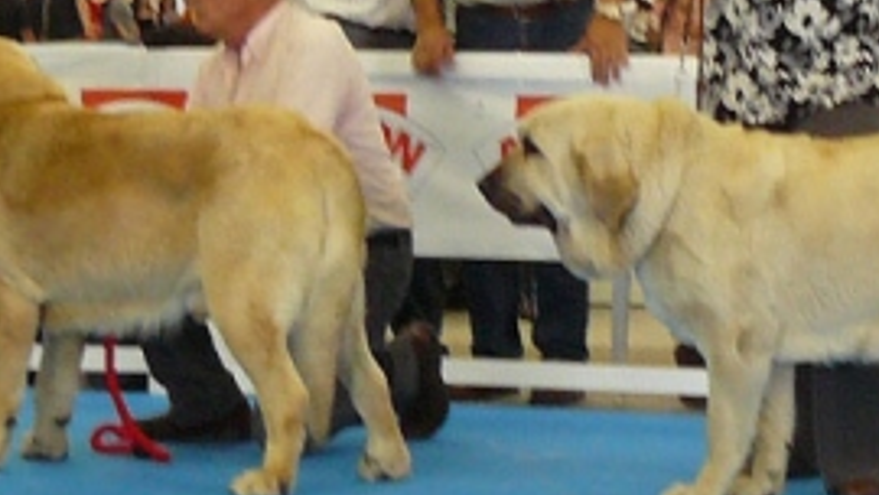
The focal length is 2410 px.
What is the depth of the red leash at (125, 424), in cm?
530.9
